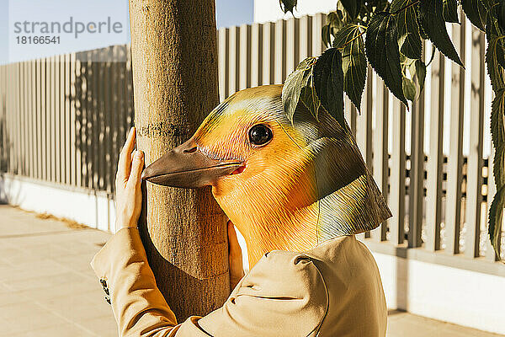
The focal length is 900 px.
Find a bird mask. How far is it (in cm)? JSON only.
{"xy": [276, 173], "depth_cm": 150.2}
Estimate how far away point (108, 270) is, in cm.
167.8
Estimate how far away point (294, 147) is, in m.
1.50
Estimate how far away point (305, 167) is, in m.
1.49
